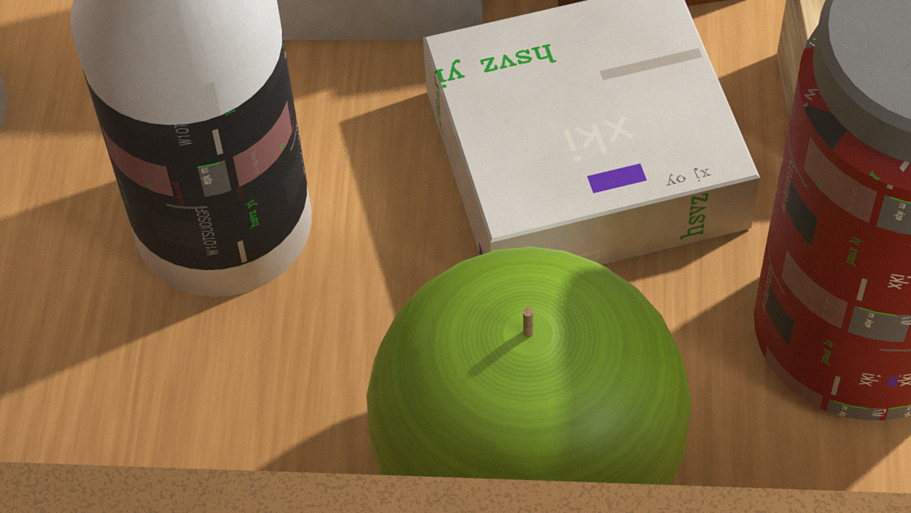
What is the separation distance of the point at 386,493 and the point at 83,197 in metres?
0.22

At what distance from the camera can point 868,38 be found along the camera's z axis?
457mm

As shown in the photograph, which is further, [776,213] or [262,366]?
[262,366]

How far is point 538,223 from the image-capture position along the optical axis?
1.849ft

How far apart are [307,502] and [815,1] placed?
0.25m

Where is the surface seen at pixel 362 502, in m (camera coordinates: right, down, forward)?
(-0.020, 0.052, 0.418)

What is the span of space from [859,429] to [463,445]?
13.4 centimetres

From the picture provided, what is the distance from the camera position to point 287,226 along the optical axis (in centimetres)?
57.6

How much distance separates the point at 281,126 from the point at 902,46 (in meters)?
0.17

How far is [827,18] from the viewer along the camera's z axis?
46.1cm

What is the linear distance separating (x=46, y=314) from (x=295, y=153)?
0.299 feet

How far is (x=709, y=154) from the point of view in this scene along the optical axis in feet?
1.89

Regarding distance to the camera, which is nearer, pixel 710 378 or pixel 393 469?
pixel 393 469

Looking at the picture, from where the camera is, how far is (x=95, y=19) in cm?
50.1

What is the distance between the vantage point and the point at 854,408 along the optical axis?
54.8cm

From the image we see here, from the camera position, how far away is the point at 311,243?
59.6 cm

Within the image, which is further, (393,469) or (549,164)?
(549,164)

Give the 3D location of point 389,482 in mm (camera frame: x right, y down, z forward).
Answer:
(-14, 48, 420)

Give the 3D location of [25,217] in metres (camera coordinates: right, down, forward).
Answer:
(-0.130, -0.012, 0.604)

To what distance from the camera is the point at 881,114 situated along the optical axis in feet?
1.47

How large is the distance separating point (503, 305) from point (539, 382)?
23 millimetres
